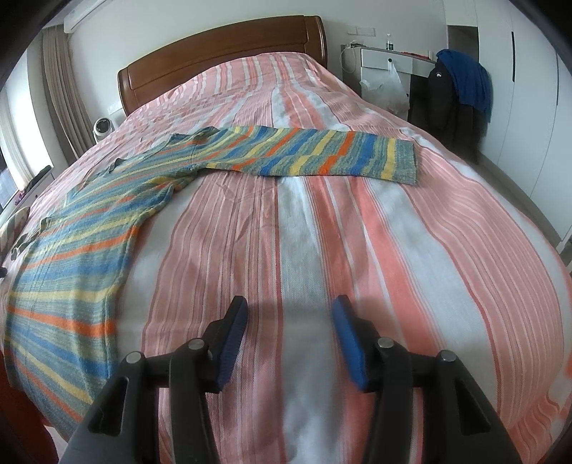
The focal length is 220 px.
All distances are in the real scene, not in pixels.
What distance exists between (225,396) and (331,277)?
84 millimetres

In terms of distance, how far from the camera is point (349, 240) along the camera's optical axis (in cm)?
13.6

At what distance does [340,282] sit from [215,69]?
1.61m

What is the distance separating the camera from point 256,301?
11.3 centimetres

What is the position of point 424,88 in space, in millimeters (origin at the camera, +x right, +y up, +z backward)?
(953, 1085, -1022)

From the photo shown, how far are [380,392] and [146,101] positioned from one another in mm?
2164

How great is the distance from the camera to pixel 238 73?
1.01m

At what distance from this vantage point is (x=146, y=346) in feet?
0.30

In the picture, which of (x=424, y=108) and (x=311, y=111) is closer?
(x=311, y=111)

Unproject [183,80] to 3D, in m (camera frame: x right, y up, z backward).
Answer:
(-0.812, 1.254, -1.185)

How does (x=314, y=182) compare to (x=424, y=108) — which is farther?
(x=424, y=108)

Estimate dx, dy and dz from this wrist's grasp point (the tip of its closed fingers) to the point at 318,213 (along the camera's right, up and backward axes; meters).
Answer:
(0.020, 0.057, -0.026)

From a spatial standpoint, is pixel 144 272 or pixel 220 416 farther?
pixel 144 272

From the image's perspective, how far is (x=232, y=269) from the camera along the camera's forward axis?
128mm

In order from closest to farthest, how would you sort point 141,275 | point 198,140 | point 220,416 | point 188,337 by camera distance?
point 220,416
point 188,337
point 141,275
point 198,140

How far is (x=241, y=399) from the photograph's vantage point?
0.08 metres

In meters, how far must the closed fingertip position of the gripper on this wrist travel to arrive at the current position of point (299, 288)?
0.02

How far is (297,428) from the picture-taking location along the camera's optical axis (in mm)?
67

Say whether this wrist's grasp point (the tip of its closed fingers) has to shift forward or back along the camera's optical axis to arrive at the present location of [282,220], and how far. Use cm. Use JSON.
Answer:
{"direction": "forward", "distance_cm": 2.6}

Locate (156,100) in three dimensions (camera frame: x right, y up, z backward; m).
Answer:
(-1.039, 1.117, -1.208)

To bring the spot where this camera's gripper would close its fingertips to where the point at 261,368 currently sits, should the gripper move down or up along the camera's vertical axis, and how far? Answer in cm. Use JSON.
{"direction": "down", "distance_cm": 2.1}

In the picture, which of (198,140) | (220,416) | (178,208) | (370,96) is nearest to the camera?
(220,416)

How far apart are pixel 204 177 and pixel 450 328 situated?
24.4 centimetres

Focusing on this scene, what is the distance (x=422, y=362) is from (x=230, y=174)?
0.721ft

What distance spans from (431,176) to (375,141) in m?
0.08

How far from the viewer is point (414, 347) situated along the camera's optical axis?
3.22 inches

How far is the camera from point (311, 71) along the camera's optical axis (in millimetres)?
979
